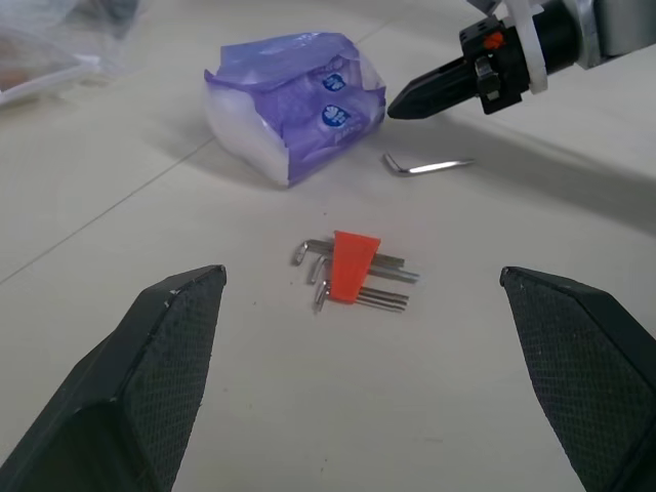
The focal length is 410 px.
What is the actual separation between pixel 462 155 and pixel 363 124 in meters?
0.088

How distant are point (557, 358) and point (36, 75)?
1.356 ft

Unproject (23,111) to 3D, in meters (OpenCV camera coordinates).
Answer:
(-0.251, -0.113, 0.325)

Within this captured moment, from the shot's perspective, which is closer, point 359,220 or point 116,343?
point 116,343

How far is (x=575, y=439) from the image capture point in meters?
0.074

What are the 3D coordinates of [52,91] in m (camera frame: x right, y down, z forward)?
(-0.240, -0.137, 0.345)

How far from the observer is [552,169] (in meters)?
0.322

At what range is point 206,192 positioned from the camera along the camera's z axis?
27.7 centimetres

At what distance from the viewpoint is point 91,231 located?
24.7 centimetres

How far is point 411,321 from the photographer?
220mm

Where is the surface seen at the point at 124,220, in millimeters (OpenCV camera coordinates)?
(-130, -18, 254)

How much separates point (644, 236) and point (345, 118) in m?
0.226

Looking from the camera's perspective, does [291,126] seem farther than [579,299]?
Yes

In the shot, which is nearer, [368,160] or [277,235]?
[277,235]

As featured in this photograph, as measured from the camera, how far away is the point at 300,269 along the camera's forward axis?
23.8 centimetres

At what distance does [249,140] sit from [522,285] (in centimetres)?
22.8

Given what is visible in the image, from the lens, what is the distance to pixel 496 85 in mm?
270

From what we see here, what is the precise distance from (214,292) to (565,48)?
27.8 centimetres

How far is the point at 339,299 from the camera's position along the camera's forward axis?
22.6 centimetres

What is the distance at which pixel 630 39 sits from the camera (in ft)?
0.786

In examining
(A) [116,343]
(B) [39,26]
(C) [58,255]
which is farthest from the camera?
(B) [39,26]

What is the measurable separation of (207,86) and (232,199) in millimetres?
81

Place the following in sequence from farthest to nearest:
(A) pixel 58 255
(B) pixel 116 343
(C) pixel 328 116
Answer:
(C) pixel 328 116 > (A) pixel 58 255 > (B) pixel 116 343
